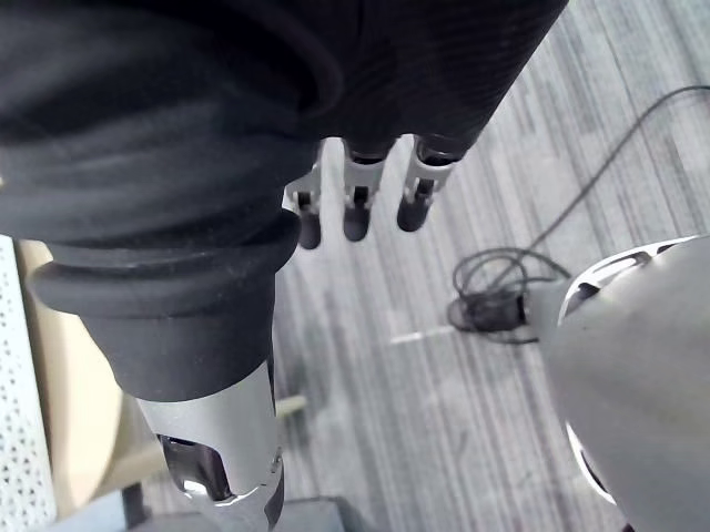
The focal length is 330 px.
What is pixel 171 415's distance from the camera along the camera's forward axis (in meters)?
0.07

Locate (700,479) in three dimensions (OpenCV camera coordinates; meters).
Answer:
(0.122, 0.068, 0.111)

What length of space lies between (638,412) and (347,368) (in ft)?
1.80

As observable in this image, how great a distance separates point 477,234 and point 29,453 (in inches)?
25.39

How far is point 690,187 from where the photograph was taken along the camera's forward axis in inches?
19.71

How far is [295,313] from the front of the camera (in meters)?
0.72

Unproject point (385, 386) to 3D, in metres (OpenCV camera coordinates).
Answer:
(0.076, 0.201, 0.639)

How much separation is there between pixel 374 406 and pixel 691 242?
0.54m

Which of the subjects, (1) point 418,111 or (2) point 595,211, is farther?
(2) point 595,211

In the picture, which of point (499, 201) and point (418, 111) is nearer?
point (418, 111)

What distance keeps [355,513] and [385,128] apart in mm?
721

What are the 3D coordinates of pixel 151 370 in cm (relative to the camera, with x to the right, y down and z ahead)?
(-3.6, 1.7, 6.3)

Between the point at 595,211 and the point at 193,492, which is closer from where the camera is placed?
the point at 193,492

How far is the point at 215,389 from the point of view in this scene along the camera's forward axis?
68 mm

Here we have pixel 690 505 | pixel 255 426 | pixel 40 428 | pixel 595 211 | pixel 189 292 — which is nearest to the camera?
pixel 189 292

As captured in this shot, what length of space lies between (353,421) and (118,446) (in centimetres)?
43.7

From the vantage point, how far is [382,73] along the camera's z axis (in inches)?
2.27

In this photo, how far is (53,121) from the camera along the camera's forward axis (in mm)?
39

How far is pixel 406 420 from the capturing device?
0.62 m

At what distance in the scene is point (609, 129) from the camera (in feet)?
1.78

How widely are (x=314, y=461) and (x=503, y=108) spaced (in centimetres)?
76.1

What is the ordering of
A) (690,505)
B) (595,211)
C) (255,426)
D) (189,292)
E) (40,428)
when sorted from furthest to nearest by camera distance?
(595,211), (40,428), (690,505), (255,426), (189,292)

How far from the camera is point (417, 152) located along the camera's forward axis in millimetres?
135
